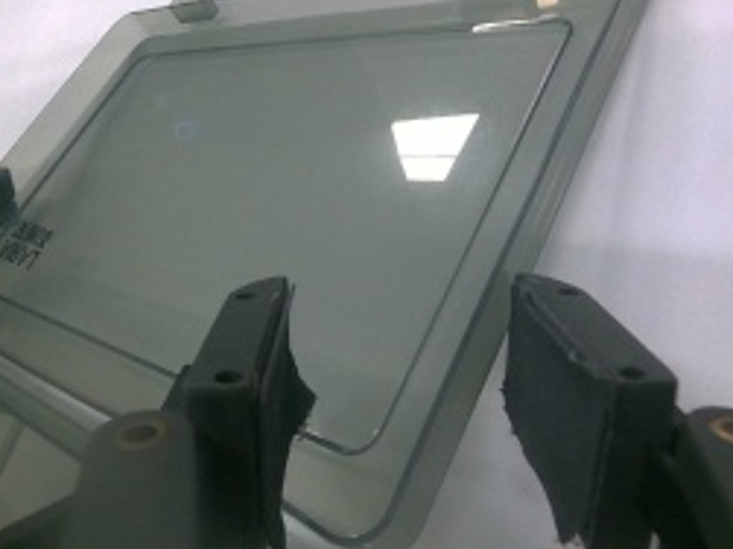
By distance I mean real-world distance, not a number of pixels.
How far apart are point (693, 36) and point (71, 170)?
8.20 inches

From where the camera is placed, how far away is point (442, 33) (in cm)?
16.8

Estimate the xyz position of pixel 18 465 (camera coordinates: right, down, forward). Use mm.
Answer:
(-104, 57, 184)

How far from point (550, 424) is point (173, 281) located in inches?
5.02

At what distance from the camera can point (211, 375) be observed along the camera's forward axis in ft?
0.230

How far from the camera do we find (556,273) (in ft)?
0.390

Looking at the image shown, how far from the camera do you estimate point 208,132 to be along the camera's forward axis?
0.667 ft

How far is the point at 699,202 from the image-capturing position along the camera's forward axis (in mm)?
117

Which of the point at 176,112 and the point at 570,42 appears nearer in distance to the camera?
the point at 570,42

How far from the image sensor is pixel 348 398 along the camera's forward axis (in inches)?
4.96

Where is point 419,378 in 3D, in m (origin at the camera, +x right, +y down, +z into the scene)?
(0.009, 0.019, 0.116)

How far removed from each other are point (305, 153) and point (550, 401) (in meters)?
0.114

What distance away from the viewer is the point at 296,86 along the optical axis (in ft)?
0.624

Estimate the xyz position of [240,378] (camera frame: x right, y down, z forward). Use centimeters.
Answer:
(-1.4, 1.2, 7.0)

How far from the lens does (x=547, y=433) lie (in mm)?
81

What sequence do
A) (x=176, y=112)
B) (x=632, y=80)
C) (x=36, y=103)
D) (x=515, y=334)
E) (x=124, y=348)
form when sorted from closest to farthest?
(x=515, y=334)
(x=632, y=80)
(x=124, y=348)
(x=176, y=112)
(x=36, y=103)

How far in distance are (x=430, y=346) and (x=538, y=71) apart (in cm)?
7.1

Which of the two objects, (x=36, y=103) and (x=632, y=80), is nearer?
(x=632, y=80)

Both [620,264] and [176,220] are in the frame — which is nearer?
[620,264]

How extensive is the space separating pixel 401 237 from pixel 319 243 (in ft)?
0.071

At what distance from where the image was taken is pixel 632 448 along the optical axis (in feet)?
0.219

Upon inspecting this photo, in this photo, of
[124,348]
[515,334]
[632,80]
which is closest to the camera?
[515,334]
